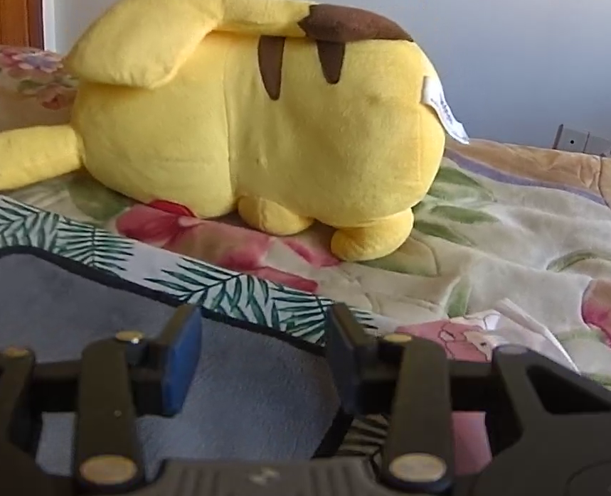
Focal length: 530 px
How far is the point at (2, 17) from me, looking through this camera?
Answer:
1360 mm
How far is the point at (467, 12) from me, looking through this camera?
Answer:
1208 mm
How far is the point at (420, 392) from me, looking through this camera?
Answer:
78 mm
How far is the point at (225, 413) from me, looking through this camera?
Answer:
279 mm
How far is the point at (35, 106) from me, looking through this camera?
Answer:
640 mm
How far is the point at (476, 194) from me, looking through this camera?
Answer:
581 mm
